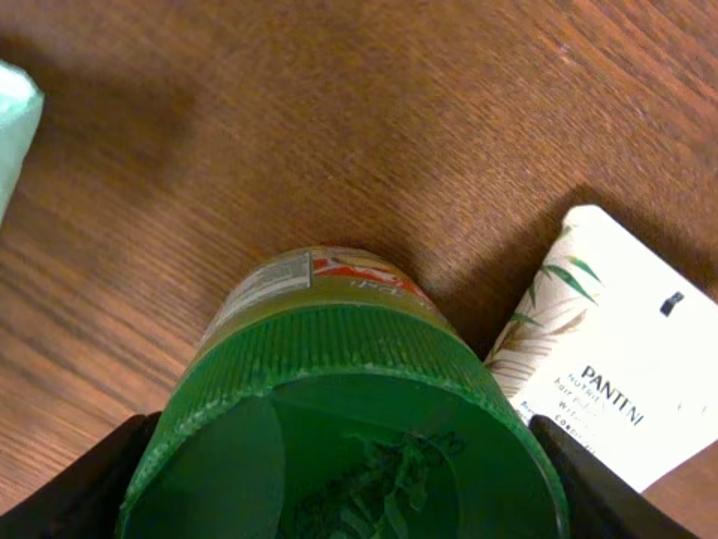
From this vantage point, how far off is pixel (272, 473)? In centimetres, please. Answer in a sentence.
The depth of pixel (272, 473) is 10.4 centimetres.
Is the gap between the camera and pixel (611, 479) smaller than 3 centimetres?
No
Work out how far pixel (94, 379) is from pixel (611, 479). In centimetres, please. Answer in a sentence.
distance from pixel (94, 379) to pixel (611, 479) is roughly 13.6 centimetres
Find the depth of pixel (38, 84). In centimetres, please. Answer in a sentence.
Seen from the camera, pixel (38, 84) lies at a depth of 12.2 centimetres.
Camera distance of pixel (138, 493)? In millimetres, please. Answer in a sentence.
Pixel (138, 493) sits 63 millimetres from the camera.
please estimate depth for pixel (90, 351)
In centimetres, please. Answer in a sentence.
Pixel (90, 351) lies at roughly 13.9 centimetres from the camera.
